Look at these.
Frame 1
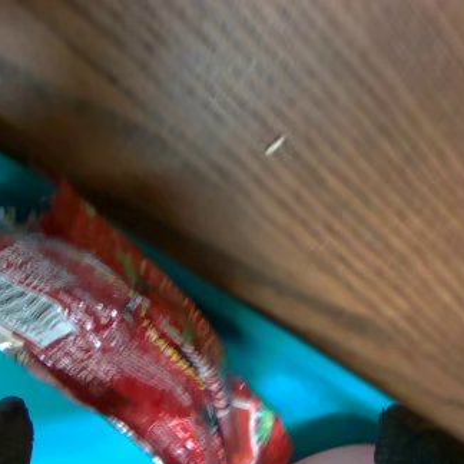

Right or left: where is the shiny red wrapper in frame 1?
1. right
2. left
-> 2. left
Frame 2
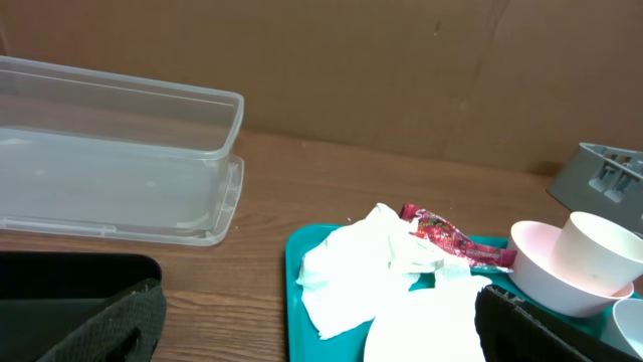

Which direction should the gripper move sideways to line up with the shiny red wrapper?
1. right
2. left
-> 1. right
